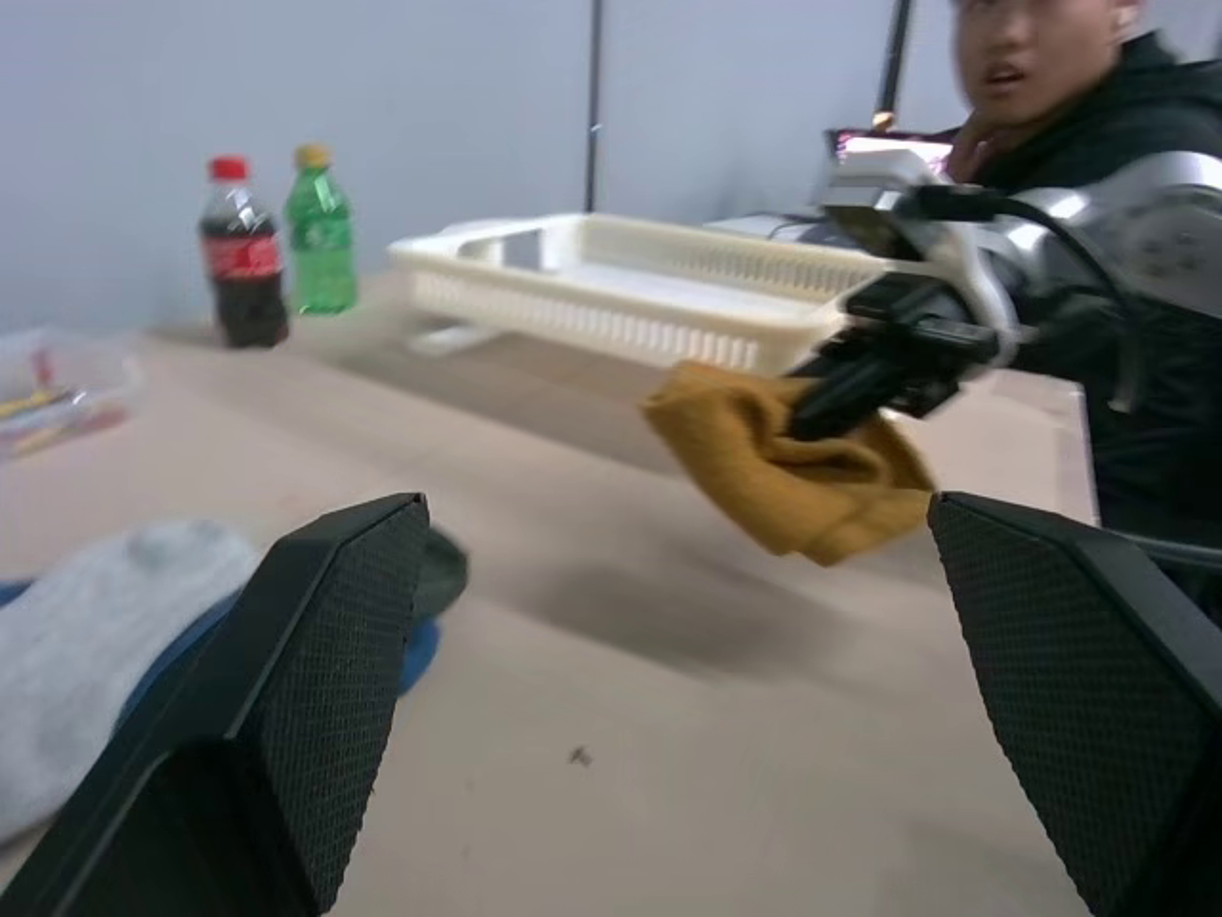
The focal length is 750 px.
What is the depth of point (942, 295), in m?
0.315
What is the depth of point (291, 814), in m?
0.062
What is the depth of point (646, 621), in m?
0.332
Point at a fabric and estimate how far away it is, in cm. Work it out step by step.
Position in the image: (825, 501)
Endpoints: (686, 364), (888, 540)
Span in the image = √((888 − 686)² + (540 − 364)²) = 268 px
Real span ≈ 10.9 cm
Depth = focal length × real span / span in the image = 750 × 10.9 / 268 = 30.5 cm
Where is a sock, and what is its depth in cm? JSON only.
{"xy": [83, 635], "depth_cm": 28.1}
